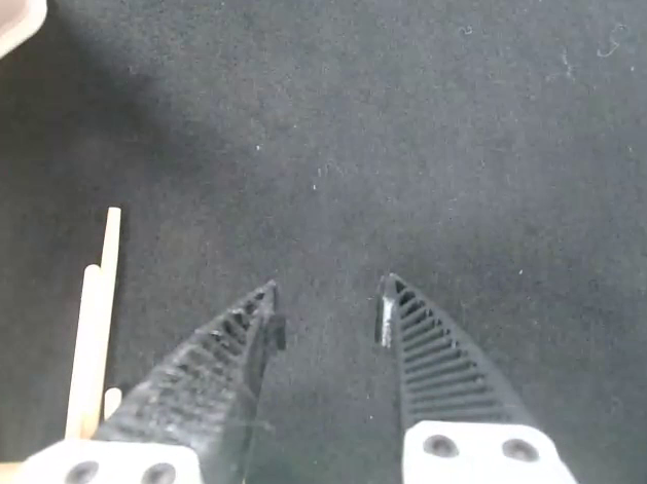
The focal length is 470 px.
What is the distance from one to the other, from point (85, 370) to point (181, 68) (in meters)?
0.13

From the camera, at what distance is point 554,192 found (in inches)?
7.84

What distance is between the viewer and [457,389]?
0.311ft

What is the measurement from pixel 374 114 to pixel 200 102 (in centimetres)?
7.6

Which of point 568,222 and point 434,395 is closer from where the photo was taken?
point 434,395

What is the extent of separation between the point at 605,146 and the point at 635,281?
2.30 inches

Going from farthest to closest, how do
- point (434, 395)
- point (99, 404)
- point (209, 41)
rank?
point (209, 41)
point (99, 404)
point (434, 395)

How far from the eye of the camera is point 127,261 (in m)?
0.19

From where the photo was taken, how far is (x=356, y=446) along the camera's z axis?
0.18 meters

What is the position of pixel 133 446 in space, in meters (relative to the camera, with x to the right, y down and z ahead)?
(-0.031, 0.034, 0.078)

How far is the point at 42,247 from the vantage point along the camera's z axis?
0.627 ft

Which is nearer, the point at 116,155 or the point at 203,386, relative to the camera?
the point at 203,386

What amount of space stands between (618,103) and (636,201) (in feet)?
0.15

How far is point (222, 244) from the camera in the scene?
0.632 feet

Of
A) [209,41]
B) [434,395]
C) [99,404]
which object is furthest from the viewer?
[209,41]

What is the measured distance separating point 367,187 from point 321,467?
112 millimetres

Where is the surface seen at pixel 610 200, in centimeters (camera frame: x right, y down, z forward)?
(12.1, -1.7, 19.9)

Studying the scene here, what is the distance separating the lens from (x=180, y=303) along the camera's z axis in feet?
0.62

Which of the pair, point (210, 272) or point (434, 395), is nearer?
point (434, 395)

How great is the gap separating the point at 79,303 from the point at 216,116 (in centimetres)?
9.5

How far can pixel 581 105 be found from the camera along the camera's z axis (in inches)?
8.09

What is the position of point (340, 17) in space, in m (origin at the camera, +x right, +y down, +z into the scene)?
(0.008, -0.101, 0.210)

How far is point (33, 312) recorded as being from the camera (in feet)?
0.61
